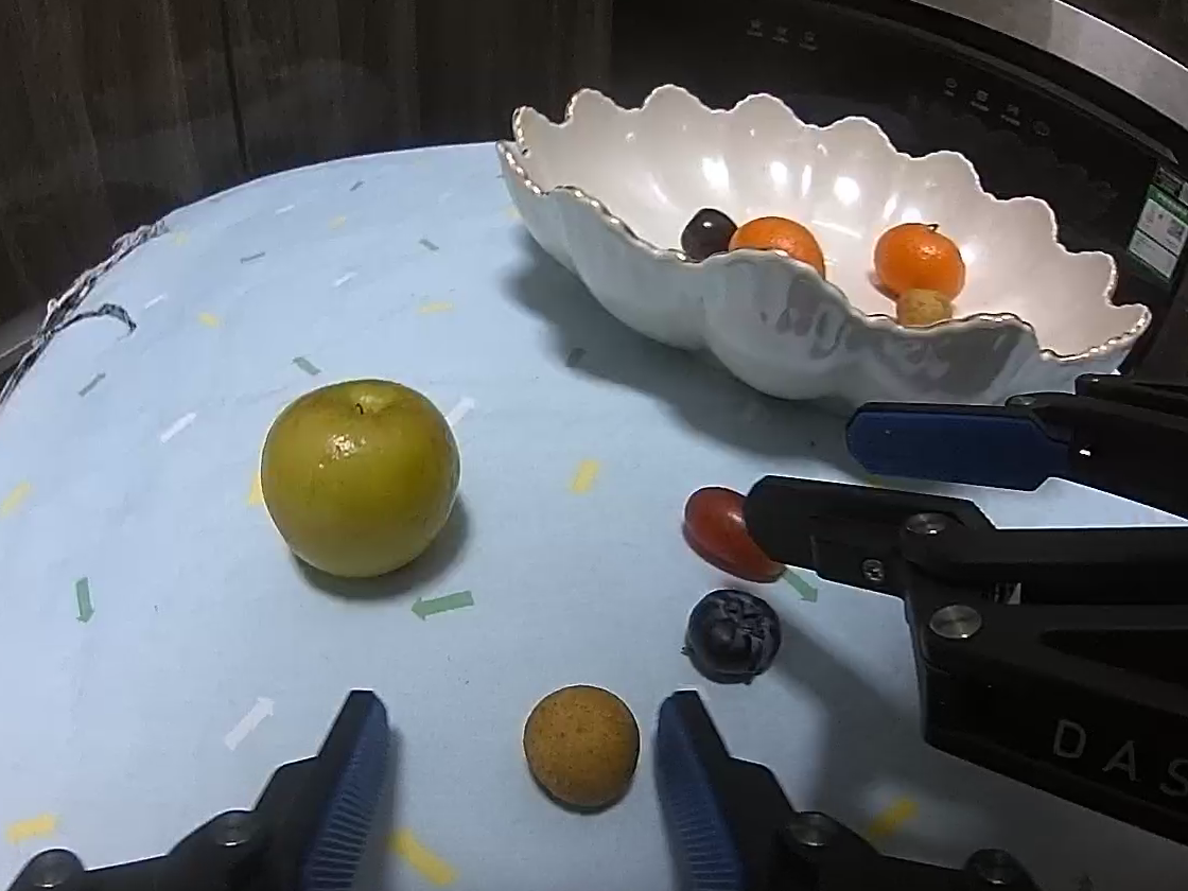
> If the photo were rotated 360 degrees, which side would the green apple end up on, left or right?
Left
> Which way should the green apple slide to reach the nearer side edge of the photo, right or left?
Left
